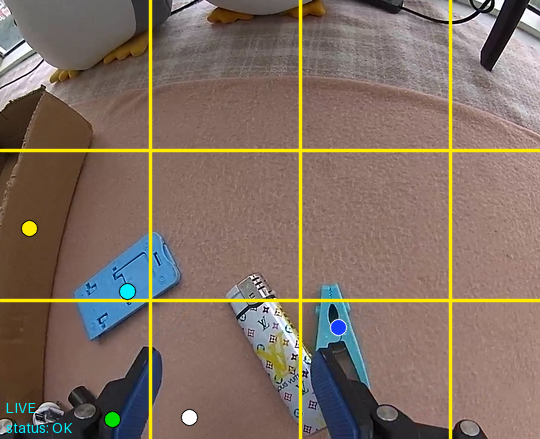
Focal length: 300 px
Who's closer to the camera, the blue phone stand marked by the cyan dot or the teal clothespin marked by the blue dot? the teal clothespin
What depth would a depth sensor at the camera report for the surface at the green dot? 5.7 cm
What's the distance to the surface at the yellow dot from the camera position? 15.5 cm
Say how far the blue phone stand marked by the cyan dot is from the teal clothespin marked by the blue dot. 12.3 cm
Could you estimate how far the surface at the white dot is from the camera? 13.7 cm
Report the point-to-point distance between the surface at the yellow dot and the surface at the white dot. 16.3 cm
